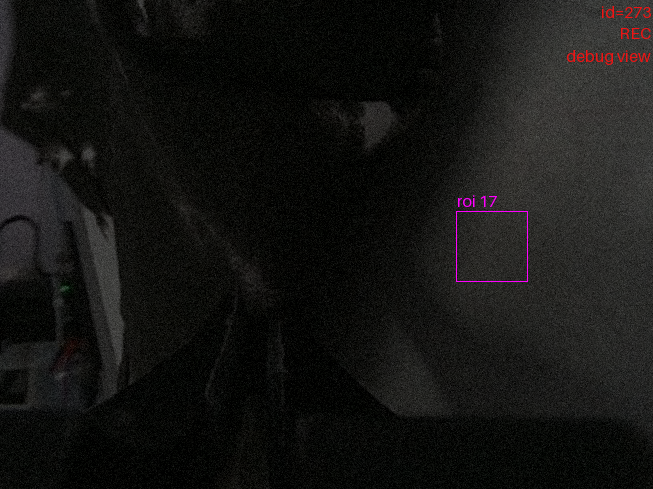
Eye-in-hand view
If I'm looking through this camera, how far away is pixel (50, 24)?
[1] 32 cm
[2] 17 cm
1
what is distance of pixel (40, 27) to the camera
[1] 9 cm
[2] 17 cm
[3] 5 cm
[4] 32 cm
4
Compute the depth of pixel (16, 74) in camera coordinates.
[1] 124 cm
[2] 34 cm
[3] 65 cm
2
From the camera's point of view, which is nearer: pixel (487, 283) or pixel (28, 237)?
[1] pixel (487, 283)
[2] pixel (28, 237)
1
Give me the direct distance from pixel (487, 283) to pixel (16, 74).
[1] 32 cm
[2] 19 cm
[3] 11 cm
1
